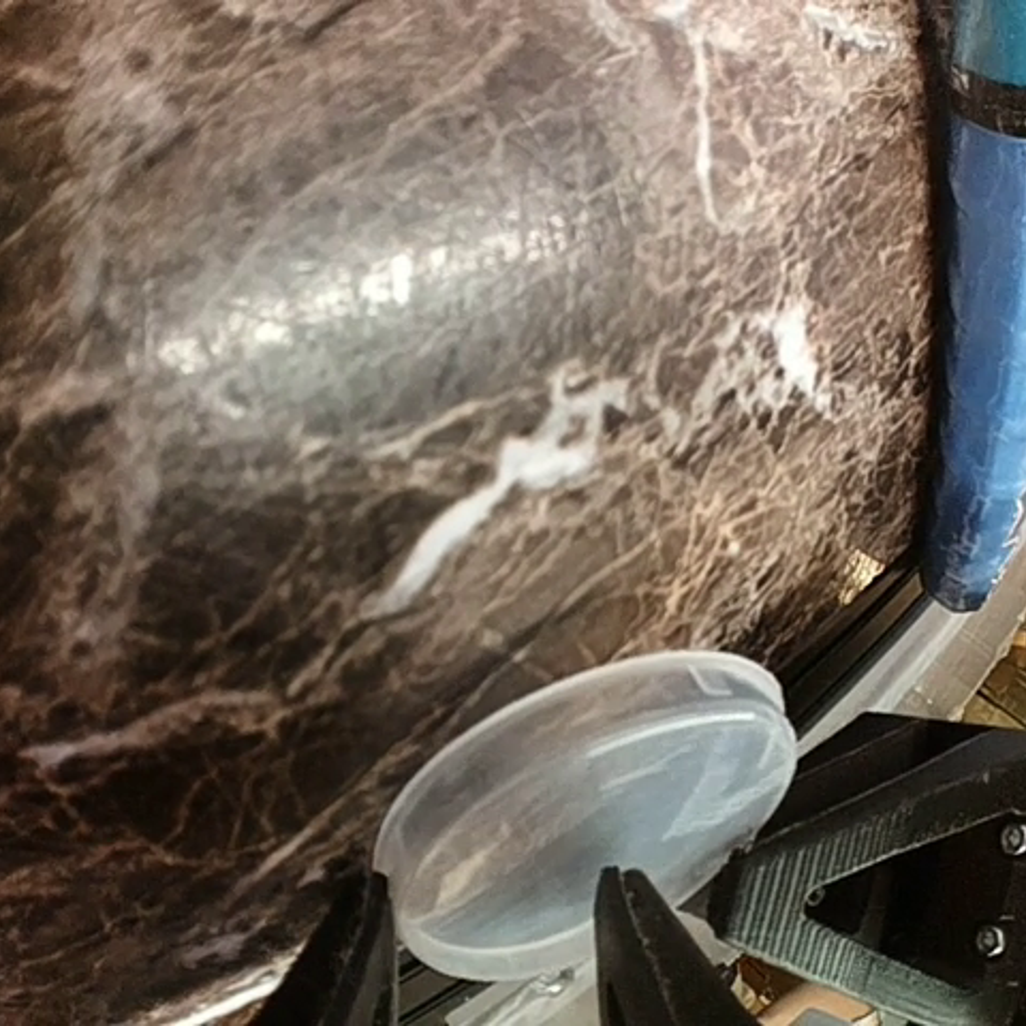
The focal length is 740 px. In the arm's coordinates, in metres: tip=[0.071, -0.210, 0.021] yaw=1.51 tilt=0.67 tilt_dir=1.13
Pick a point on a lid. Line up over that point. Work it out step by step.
Lid: at (644, 764)
Going straight down, the gripper lands at: (488, 892)
Error right in the image ≈ 0.025 m
Error up in the image ≈ 0.015 m
Image right, in the arm's axes = (cos(yaw), sin(yaw)) = (cos(1.51), sin(1.51)) = (0.061, 0.998)
Image up, in the arm's axes = (-sin(yaw), cos(yaw)) = (-0.998, 0.061)
Move = error right × image right + error up × image up = 0.025 × (0.061, 0.998) + 0.015 × (-0.998, 0.061) = (-0.013, 0.026) m
New position = tip + move = (0.071, -0.210) + (-0.013, 0.026) = (0.058, -0.184) m
Distance to move = √((-0.013)² + 0.026²) = 0.029 m
Lined up before moving (within 0.02 m)? 0.029 ≥ 0.02, so no
